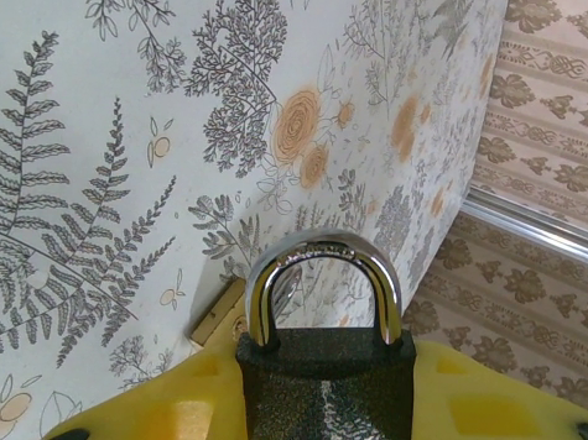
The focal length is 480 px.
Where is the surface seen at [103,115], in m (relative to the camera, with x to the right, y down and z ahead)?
(-0.057, -0.032, 0.147)

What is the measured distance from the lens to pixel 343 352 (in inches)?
3.40

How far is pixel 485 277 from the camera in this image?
0.863 meters

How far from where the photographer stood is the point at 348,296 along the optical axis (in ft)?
1.536

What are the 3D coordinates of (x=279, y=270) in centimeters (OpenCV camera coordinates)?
(-0.3, 0.9, 8.7)

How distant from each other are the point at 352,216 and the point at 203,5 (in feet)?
0.793

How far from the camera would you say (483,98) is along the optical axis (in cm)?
64.0

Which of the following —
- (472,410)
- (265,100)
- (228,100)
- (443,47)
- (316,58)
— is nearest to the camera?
(472,410)

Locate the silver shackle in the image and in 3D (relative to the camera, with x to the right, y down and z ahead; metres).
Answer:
[323,270], at (0.023, 0.039, 0.377)

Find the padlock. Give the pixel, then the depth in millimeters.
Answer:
(322, 418), 83 millimeters

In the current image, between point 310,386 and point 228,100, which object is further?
point 228,100

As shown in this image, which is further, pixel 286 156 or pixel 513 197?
pixel 513 197

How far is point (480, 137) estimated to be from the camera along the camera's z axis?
31.35 inches

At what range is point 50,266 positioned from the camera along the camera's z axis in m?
0.156

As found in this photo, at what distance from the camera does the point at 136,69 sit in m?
0.151

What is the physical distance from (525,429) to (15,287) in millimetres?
142

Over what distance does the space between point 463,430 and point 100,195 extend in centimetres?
13.1

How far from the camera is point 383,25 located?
0.932ft

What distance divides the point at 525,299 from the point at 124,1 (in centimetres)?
85.3
